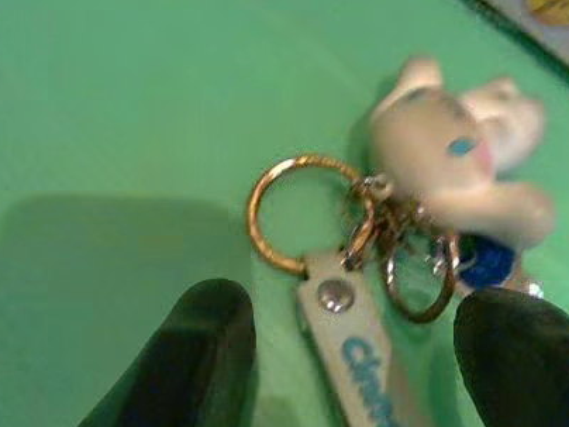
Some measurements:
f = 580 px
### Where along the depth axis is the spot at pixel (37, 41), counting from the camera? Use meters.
0.145 m, roughly.

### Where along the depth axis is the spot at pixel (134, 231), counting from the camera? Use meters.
0.123 m, roughly.

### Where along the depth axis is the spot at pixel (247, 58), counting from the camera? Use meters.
0.150 m, roughly.

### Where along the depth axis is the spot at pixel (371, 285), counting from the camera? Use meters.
0.120 m, roughly.

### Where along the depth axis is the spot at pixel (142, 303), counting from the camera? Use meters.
0.114 m, roughly.

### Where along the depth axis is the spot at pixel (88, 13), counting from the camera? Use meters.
0.151 m, roughly.

